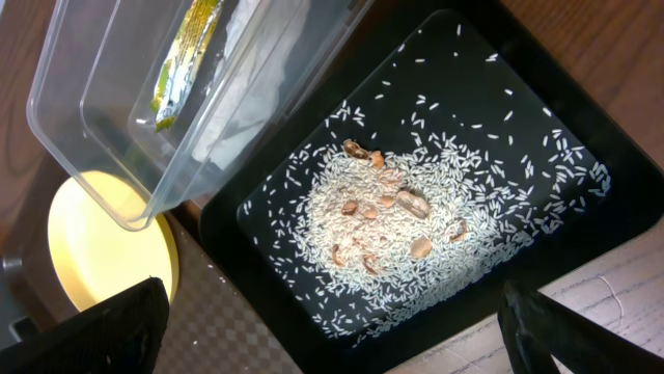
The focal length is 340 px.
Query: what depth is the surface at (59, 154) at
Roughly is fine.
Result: ~9 inches.
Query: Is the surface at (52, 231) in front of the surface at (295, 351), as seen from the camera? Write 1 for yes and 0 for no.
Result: 0
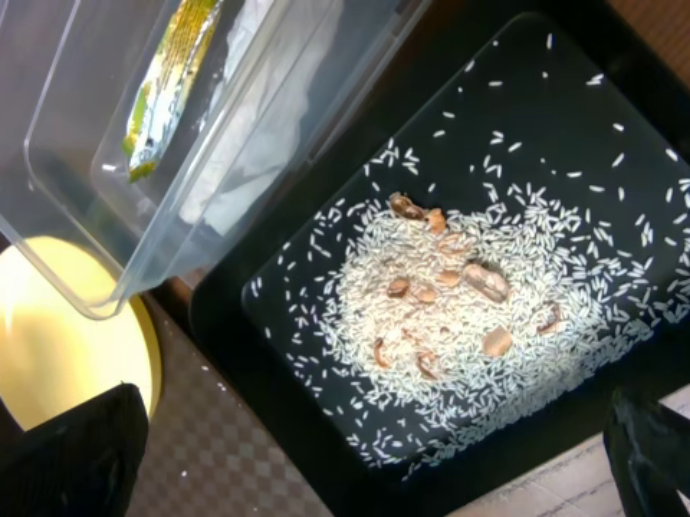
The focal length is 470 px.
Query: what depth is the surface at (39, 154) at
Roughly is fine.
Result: ~11 inches.
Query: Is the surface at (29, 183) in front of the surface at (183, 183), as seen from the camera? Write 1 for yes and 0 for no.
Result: 0
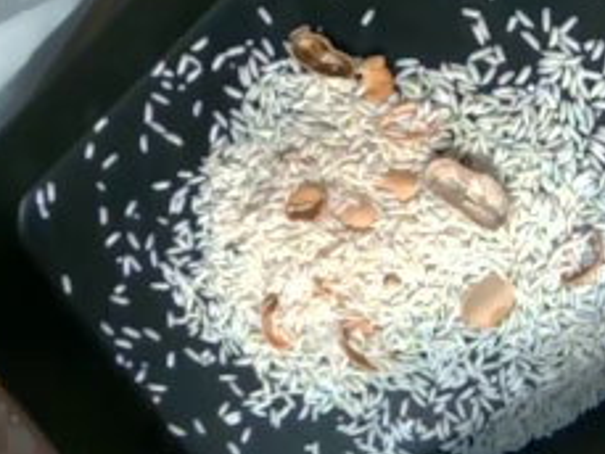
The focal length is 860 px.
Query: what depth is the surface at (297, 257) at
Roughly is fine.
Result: ~11 inches.
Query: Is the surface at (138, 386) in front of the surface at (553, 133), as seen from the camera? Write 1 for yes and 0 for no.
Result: 0
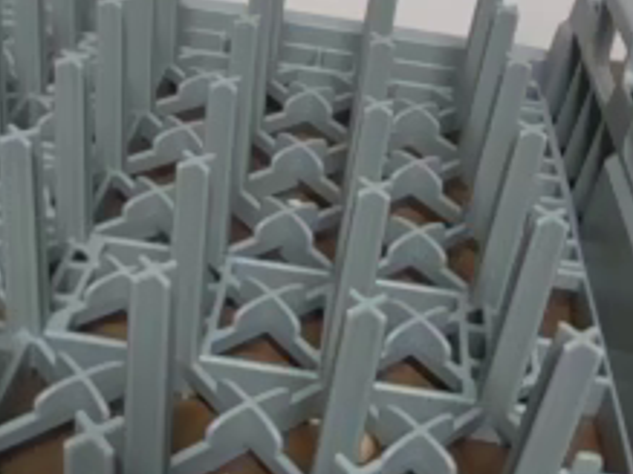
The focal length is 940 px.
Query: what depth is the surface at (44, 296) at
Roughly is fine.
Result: ~12 inches.
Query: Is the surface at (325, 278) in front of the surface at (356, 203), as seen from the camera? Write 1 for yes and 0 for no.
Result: 0
